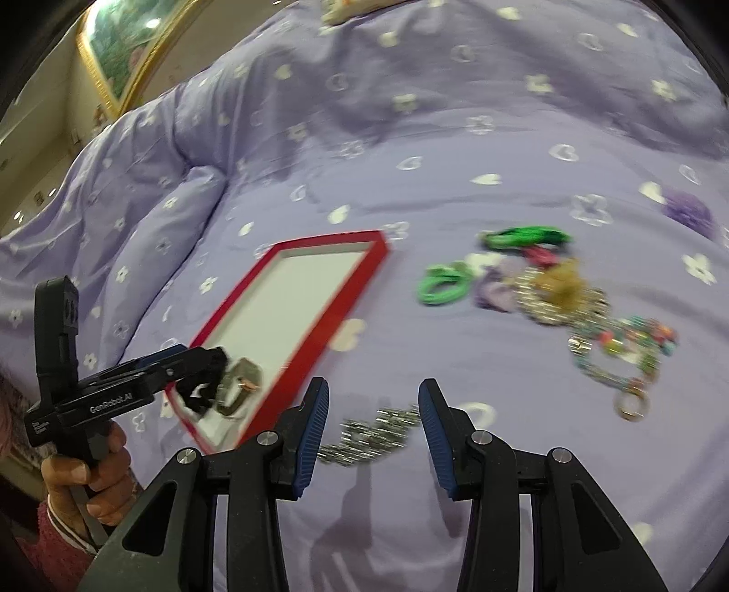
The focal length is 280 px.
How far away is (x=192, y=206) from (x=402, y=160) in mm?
597

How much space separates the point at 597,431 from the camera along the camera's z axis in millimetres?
118

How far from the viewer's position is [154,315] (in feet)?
1.714

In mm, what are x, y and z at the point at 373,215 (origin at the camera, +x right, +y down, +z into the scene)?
(5, -142, 391)

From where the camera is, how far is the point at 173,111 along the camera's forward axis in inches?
23.33

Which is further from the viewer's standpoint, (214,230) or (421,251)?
(214,230)

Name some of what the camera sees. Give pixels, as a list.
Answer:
- silver chain (374, 437)
- purple scrunchie (688, 210)

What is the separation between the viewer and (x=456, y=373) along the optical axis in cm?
19.2

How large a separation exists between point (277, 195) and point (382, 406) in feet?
1.745

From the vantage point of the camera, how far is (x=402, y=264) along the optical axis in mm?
296

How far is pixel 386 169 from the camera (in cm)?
42.3

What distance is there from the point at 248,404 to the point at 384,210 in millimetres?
307

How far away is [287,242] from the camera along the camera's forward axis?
0.415m

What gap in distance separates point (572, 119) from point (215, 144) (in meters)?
0.862

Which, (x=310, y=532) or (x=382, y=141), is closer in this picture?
(x=310, y=532)

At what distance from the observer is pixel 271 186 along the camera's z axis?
58.0cm

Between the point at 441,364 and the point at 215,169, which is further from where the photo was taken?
the point at 215,169

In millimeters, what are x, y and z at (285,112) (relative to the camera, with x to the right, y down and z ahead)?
(-183, -434, 474)
